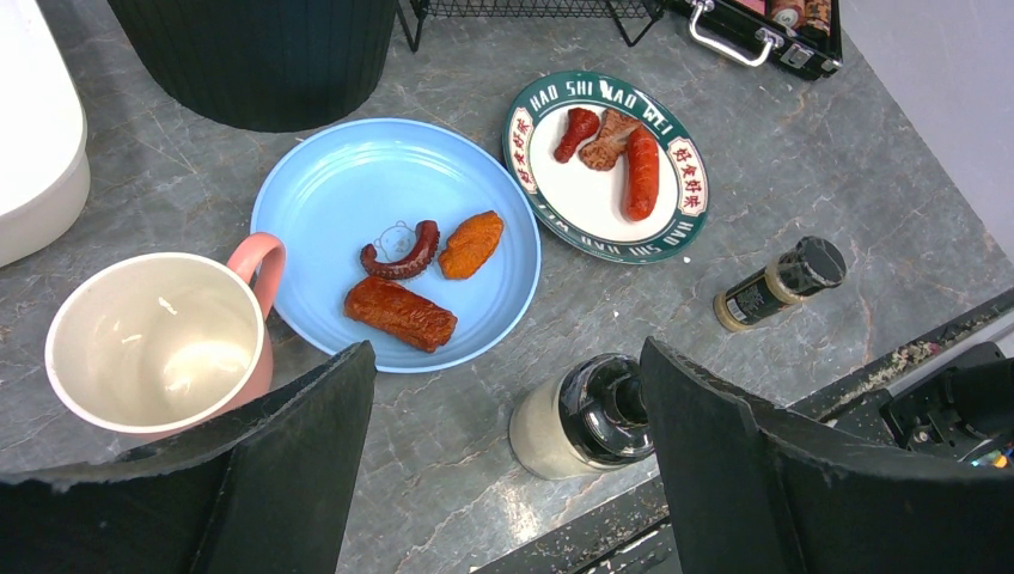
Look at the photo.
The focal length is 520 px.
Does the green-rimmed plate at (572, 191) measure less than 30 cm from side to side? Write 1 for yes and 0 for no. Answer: 1
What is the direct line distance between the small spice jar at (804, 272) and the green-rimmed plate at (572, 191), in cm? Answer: Just about 19.1 cm.
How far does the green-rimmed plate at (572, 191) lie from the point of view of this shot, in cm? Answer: About 45.0 cm.
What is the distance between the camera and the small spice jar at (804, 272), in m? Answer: Close to 0.366 m.
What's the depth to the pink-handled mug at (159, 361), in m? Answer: Estimated at 0.287 m.
